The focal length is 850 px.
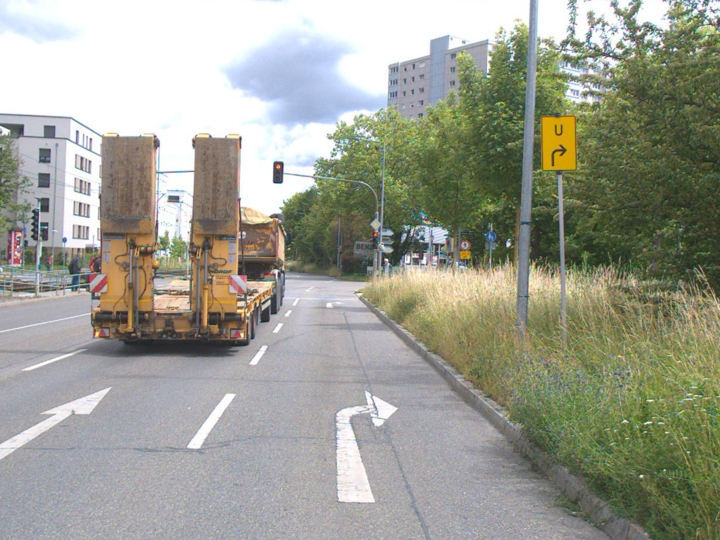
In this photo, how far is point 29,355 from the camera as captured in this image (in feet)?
45.1

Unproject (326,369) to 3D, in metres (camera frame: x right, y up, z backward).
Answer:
(-0.50, -1.40, -12.62)

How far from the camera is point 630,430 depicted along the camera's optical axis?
5244mm

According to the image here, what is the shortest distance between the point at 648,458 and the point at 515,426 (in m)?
2.83

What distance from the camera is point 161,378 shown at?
36.8ft

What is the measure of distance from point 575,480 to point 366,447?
2019 mm

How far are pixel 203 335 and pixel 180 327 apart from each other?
53cm

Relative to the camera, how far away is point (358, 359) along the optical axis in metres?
14.0

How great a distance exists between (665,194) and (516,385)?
19.4ft

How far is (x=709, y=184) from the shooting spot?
10.8m

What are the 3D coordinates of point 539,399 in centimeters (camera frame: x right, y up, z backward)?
(134, -92, -639)

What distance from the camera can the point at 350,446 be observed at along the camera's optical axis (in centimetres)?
745

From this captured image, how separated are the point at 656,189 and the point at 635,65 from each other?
1.64 m

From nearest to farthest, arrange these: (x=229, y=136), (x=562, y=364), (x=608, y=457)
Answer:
1. (x=608, y=457)
2. (x=562, y=364)
3. (x=229, y=136)

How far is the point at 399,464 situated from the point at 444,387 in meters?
4.24

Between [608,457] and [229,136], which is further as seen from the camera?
[229,136]

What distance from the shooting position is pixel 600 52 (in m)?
11.8

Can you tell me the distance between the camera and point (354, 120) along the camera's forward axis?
3087 inches

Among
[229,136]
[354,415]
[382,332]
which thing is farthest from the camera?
[382,332]

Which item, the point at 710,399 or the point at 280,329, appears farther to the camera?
the point at 280,329

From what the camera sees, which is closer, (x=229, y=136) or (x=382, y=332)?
(x=229, y=136)

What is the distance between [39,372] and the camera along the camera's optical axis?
11618 millimetres

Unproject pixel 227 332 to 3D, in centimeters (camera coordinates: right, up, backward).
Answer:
(-219, -98, -1406)
